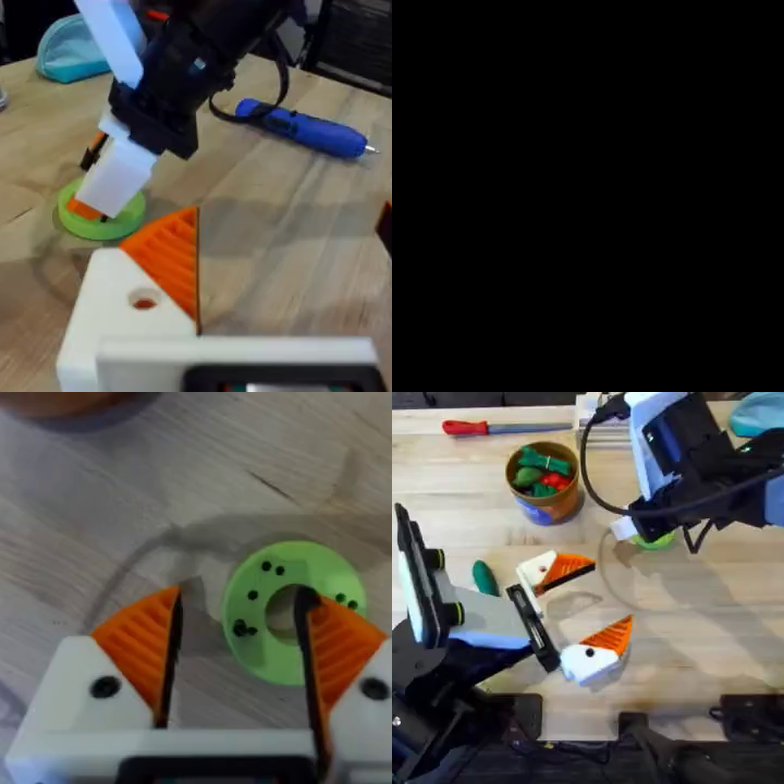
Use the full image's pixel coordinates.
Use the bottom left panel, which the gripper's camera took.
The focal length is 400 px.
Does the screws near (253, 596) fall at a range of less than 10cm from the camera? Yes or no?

no

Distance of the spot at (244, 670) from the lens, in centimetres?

In this image, the depth of the spot at (244, 670) is roughly 26cm.

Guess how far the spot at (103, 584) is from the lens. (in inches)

Looking through the camera, the spot at (103, 584) is about 10in away.

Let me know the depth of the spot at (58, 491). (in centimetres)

Relative to the camera, the spot at (58, 491) sits at a depth of 25cm.

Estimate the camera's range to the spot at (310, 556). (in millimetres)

Measured from the camera, the spot at (310, 556) is 229mm away.

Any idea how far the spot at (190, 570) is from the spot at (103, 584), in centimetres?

Straight-line distance, the spot at (190, 570) to the spot at (103, 584): 5cm.

